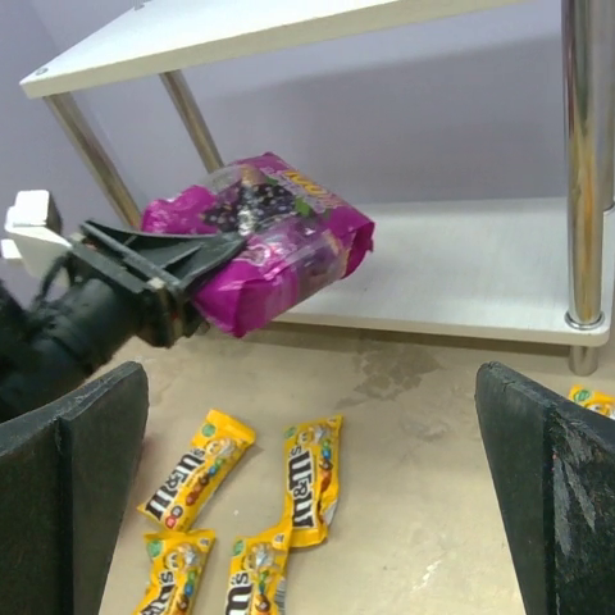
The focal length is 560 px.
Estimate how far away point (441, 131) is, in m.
0.716
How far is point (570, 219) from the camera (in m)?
0.405
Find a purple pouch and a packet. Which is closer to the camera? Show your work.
Purple pouch: at (256, 199), depth ~ 46.9 cm
Packet: at (222, 441), depth ~ 56.1 cm
Depths: 46.9 < 56.1
Closer to the camera: purple pouch
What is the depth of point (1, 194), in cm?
82.2
